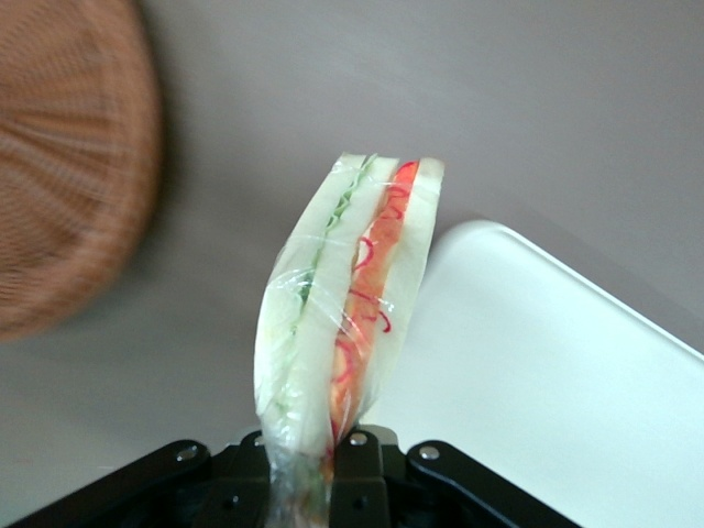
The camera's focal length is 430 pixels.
Estimate the camera's range to the sandwich at column 345, row 318. It's 125 millimetres away.
What's the 3D distance point column 18, row 399 to the sandwich at column 345, row 318? ~365 millimetres
camera to point column 30, row 459 distance pls 365 millimetres, roughly.
Judging from the image, how far is point column 616, row 398 from point column 30, row 459? The distance is about 484 millimetres.
depth of point column 499, row 156 I'd estimate 277 millimetres.
